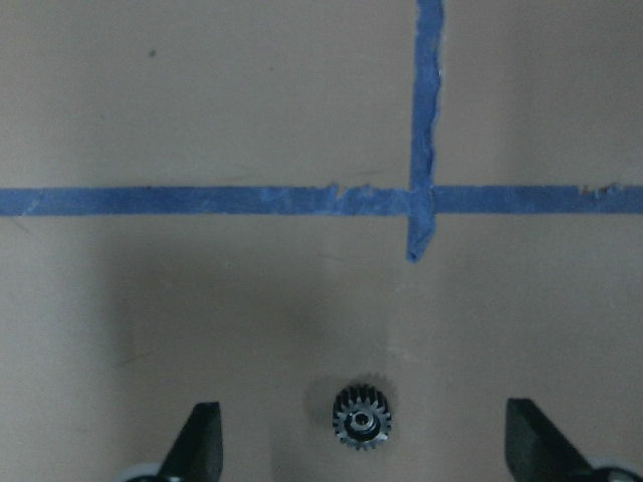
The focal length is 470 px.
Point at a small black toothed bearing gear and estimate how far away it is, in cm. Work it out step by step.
Location: (360, 409)
Opposite edges: (362, 385), (362, 449)
Size in the image = 449 - 385 = 64 px
True size ≈ 2.3 cm
Distance = focal length * true size / size in the image = 470 * 2.3 / 64 = 16.9 cm
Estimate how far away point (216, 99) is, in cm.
16.0
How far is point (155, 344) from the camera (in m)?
0.178
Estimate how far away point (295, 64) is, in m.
0.158
